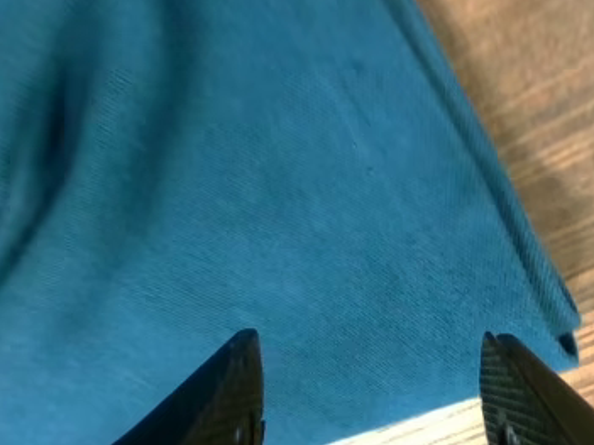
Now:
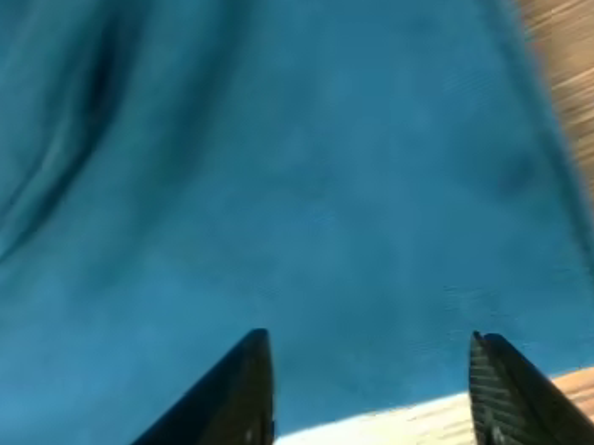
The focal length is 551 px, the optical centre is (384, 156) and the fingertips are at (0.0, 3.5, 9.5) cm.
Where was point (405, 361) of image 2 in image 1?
[374, 384]
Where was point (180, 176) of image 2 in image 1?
[142, 219]
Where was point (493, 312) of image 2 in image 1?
[449, 333]
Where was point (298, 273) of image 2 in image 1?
[264, 303]
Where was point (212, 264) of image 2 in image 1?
[180, 301]
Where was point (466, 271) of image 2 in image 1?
[419, 295]
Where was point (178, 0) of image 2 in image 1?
[123, 59]
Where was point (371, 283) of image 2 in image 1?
[333, 311]
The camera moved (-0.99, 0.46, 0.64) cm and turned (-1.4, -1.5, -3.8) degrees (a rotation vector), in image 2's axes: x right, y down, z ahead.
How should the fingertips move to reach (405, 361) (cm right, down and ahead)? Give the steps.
In image 1: (374, 384)
Lens distortion: small
Without the rotation = (374, 384) rotated by (1.4, 1.5, 3.8) degrees = (374, 368)
Disparity in x = 374 - 405 = -31 px
Pixels from centre = 374 - 384 = -10 px
Depth = (focal length * move right - pixels from centre * move ahead) / disparity = (551 * (-0.99) - (-10) * 0.64) / (-31) = (-545.49 - (-6.4)) / (-31) = -539.09 / (-31) = 17.4 cm
Right of the camera = (x - centre x) * depth / focal length = (405 - 384) * 17.4 / 551 = 0.7 cm
Down from the camera = (y - centre y) * depth / focal length = (361 - 156) * 17.4 / 551 = 6.5 cm
From the fingertips = (right, down, depth) - fingertips = (0.7, 6.5, 17.4) - (0.0, 3.5, 9.5) = (0.7, 3.0, 7.9) cm
If I closed now, would that point be between the fingertips? no
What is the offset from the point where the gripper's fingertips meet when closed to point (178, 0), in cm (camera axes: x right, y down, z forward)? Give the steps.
In image 1: (123, 59)
Lens distortion: small
Without the rotation = (123, 59) rotated by (1.4, 1.5, 3.8) degrees = (147, 30)
Disparity in x = 147 - 178 = -31 px
Pixels from centre = 147 - 384 = -237 px
Depth = (focal length * move right - pixels from centre * move ahead) / disparity = (551 * (-0.99) - (-237) * 0.64) / (-31) = (-545.49 - (-151.68)) / (-31) = -393.81 / (-31) = 12.7 cm
Right of the camera = (x - centre x) * depth / focal length = (178 - 384) * 12.7 / 551 = -4.7 cm
Down from the camera = (y - centre y) * depth / focal length = (0 - 156) * 12.7 / 551 = -3.6 cm
From the fingertips = (right, down, depth) - fingertips = (-4.7, -3.6, 12.7) - (0.0, 3.5, 9.5) = (-4.7, -7.1, 3.2) cm
If I closed now, would that point be between the fingertips? no
